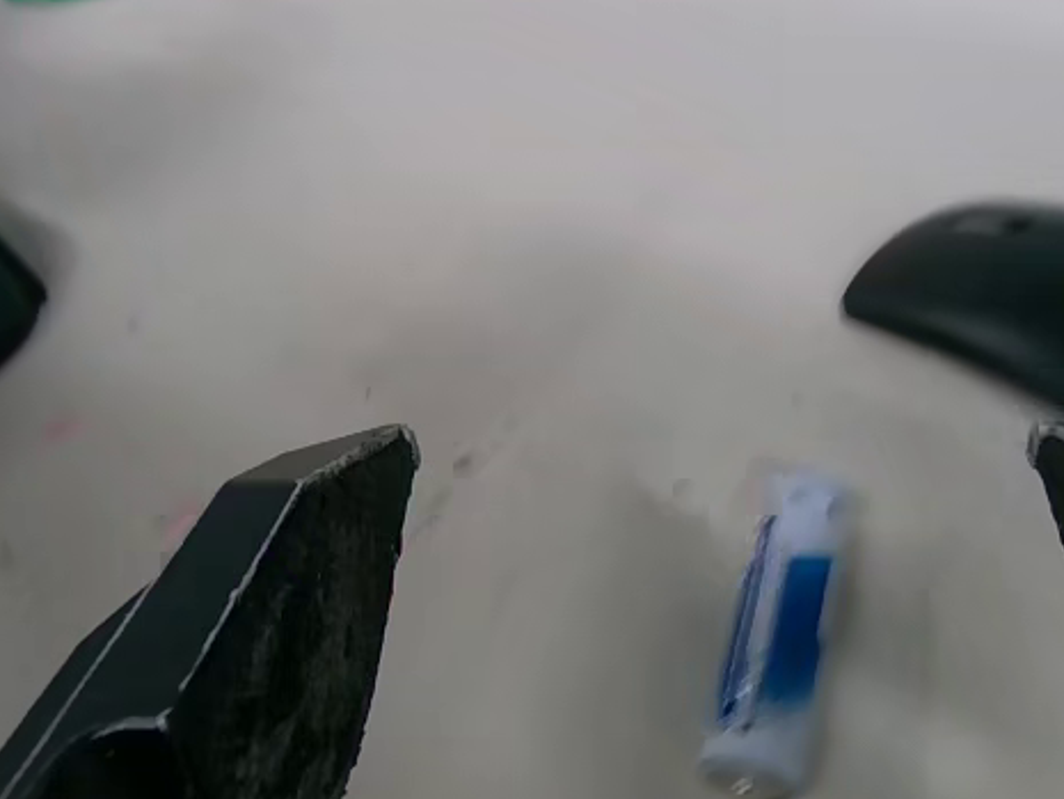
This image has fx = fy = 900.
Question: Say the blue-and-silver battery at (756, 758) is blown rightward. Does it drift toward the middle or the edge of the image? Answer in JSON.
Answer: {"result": "the edge"}

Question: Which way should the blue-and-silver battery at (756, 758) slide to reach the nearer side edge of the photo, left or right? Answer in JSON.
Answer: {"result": "right"}

